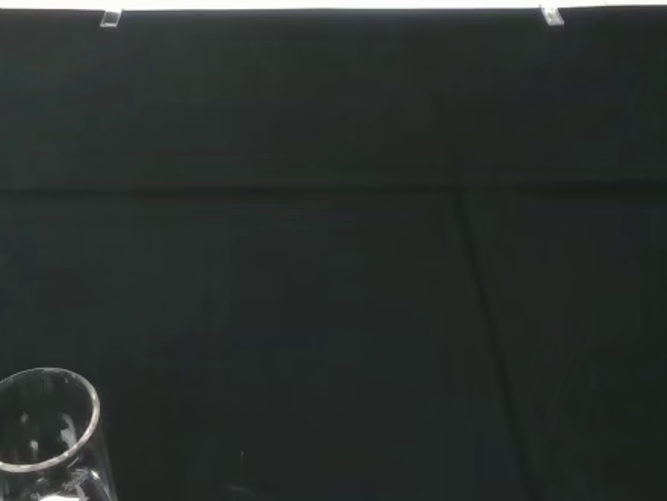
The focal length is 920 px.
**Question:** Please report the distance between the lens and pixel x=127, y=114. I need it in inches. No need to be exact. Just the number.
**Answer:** 34

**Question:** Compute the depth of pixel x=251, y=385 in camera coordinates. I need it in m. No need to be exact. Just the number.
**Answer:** 0.63

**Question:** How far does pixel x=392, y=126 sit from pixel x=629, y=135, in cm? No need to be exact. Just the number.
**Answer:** 22

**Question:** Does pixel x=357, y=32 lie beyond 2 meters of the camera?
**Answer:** No.

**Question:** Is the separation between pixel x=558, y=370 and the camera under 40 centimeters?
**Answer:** No.

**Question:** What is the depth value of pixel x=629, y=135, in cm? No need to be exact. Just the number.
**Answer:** 86

